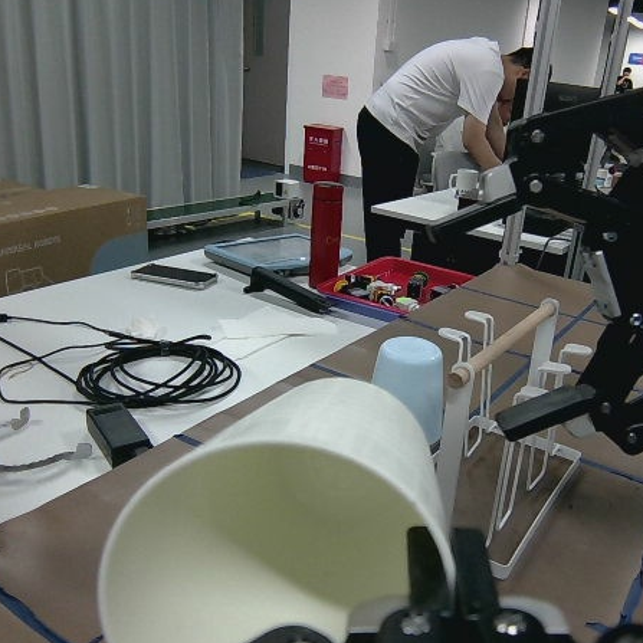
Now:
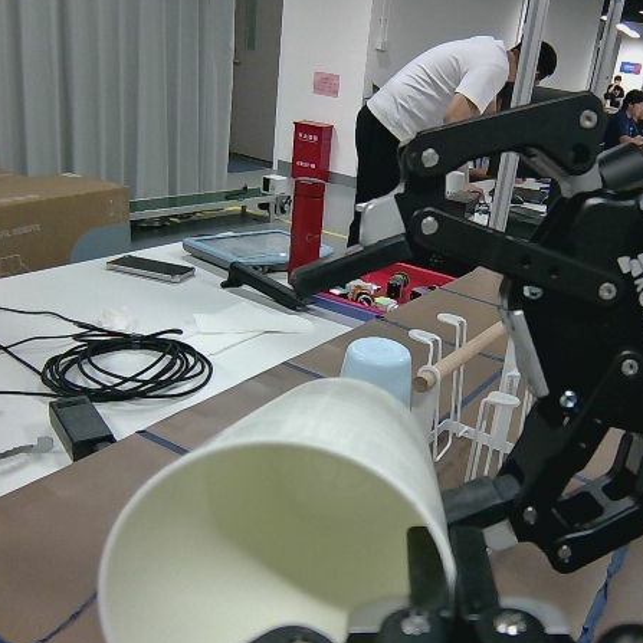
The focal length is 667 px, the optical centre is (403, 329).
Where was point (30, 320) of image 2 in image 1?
[62, 330]
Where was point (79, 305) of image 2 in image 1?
[108, 314]
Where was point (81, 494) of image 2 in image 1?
[125, 497]
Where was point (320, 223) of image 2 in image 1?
[339, 226]
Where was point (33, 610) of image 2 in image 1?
[88, 610]
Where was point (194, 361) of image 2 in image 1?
[223, 366]
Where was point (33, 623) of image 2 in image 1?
[89, 622]
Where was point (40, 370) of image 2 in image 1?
[75, 379]
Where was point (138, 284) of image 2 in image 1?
[164, 291]
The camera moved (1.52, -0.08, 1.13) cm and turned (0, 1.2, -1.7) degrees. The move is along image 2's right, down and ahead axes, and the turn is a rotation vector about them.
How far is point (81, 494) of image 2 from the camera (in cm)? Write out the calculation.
Match in image 1: (125, 497)
Lens distortion: small
With the camera's turn undone = (125, 497) rotated by (0, -1.2, 1.7) degrees = (104, 490)
Shift in x = 104 - 81 = 23 px
Pixels from centre = 104 - 403 = -299 px
Depth = (focal length * move right - pixels from centre * move ahead) / shift = (667 * 1.52 - (-299) * 1.13) / 23 = (1013.84 - (-337.87)) / 23 = 1351.71 / 23 = 58.8 cm
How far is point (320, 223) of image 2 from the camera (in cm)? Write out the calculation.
Match in image 1: (339, 226)
Lens distortion: small
With the camera's turn undone = (339, 226) rotated by (0, -1.2, 1.7) degrees = (328, 224)
Shift in x = 328 - 320 = 8 px, too small to triangulate
Estimated depth: about 136.4 cm
